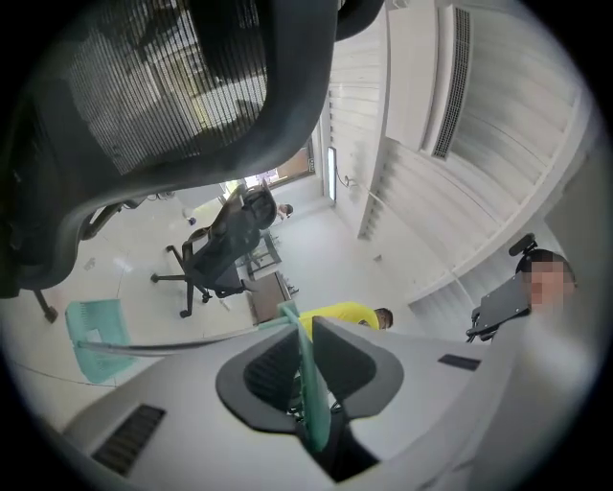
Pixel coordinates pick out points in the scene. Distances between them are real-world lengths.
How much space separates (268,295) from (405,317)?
158.17 inches

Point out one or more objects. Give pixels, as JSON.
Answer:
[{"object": "teal handle", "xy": [306, 384]}, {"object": "pan", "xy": [96, 336]}]

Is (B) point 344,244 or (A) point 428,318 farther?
(B) point 344,244

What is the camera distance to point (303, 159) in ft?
15.948

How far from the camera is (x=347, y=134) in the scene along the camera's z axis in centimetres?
333.3

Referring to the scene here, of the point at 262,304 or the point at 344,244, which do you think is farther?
the point at 344,244

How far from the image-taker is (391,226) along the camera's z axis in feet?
11.495

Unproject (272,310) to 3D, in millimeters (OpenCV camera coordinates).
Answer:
(-888, 1607, 3309)

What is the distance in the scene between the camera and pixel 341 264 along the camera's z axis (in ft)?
15.138

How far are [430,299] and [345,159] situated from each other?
181.82 inches

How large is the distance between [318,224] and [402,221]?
314.6cm

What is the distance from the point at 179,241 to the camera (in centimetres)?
177.2

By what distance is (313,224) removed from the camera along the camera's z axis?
18.229 ft

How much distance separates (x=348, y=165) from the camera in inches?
157.69

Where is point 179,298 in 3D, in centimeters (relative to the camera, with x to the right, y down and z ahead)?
(-159.4, 66.7, 137.0)

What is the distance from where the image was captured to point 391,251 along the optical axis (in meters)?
3.899

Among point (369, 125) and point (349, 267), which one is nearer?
point (369, 125)

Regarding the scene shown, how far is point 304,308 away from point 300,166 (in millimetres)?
4902
